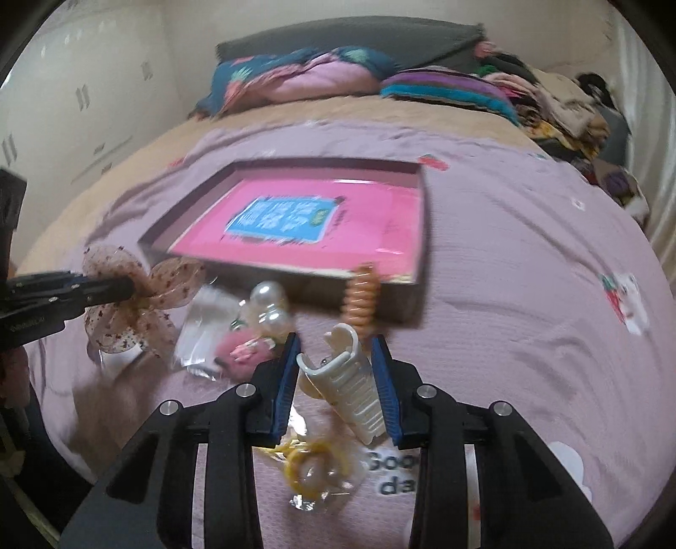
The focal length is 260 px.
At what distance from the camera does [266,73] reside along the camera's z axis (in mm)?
932

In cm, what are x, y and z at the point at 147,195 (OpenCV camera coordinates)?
(-37.0, -16.1, 39.2)

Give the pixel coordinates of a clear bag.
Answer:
(314, 464)

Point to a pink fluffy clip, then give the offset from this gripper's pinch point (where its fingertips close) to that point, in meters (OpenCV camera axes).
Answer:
[240, 350], offset (-0.063, 0.011, 0.027)

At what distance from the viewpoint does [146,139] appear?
174.9 centimetres

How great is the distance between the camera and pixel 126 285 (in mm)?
134

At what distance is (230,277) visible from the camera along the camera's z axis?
0.688 ft

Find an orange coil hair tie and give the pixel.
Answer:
[361, 295]

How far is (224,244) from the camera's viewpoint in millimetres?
275

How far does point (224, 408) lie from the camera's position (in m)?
0.07

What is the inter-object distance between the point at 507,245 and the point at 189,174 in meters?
0.53

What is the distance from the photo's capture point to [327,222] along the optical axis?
0.924 feet

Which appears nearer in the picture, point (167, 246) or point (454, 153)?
point (167, 246)

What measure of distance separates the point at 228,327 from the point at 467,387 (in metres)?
0.18

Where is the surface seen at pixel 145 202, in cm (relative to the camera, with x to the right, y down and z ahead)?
(-37.0, -14.7, 38.7)

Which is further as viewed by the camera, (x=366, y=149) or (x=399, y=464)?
(x=366, y=149)

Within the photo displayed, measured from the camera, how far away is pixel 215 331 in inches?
7.34

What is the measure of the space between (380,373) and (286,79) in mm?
1368

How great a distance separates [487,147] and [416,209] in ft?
1.17

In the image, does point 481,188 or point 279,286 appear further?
point 481,188
